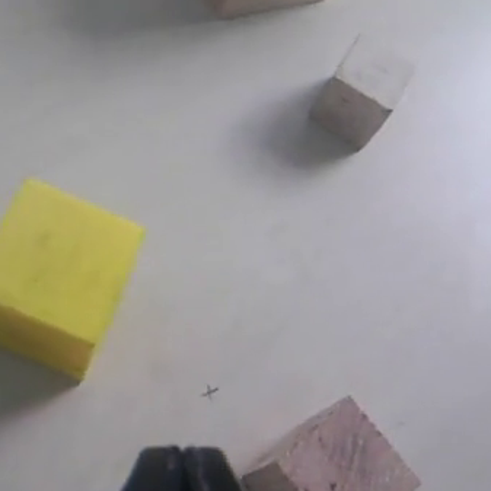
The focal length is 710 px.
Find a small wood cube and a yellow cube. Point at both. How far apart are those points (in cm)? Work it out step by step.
Small wood cube: at (334, 480), depth: about 31.0 cm
Yellow cube: at (42, 290), depth: about 30.0 cm
Difference in the image plane: about 14.8 cm
Depth difference = 31.0 - 30.0 = 1.0 cm
Distance = sqrt(difference in the image plane^2 + depth difference^2) = sqrt(14.8^2 + 1.0^2) = 14.8 cm
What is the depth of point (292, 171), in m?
0.422
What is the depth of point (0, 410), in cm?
33.8
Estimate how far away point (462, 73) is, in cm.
47.8
